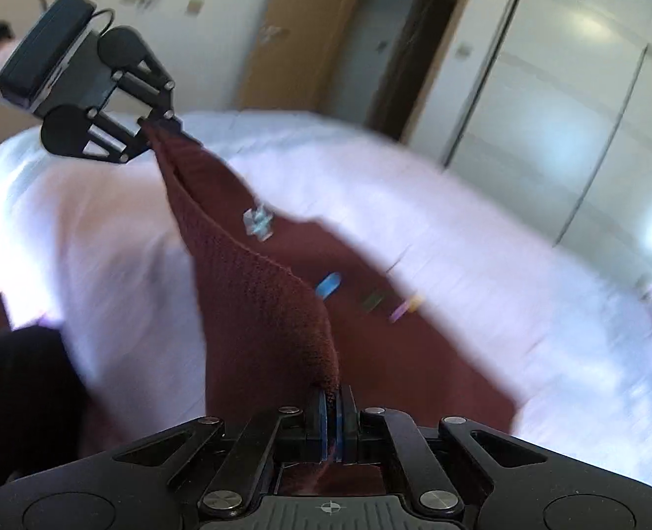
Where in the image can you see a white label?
(258, 222)

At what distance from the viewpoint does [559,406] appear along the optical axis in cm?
49.0

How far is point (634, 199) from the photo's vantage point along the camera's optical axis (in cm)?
154.5

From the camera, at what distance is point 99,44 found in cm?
23.7

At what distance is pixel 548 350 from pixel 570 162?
1669 millimetres

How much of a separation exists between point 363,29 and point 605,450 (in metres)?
3.722

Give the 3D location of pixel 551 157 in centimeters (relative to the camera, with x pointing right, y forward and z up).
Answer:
(132.0, 182.3, 67.2)

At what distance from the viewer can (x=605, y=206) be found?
1.673 metres

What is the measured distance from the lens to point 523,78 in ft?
5.899

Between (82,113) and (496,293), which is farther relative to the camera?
(496,293)

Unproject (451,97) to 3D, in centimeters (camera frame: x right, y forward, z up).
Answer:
(78.7, 209.5, 109.4)

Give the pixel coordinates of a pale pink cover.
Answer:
[454,220]

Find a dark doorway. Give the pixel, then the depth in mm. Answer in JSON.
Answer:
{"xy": [410, 62], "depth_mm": 2992}

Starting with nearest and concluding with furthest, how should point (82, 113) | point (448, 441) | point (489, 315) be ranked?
1. point (448, 441)
2. point (82, 113)
3. point (489, 315)

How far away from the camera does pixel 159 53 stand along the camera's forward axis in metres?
1.583

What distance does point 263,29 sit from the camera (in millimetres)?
1924

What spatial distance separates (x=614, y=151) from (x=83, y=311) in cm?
239.4

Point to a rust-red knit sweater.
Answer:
(257, 284)

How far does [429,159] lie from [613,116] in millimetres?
1255

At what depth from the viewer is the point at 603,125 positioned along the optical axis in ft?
5.149

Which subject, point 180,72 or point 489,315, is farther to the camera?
point 180,72
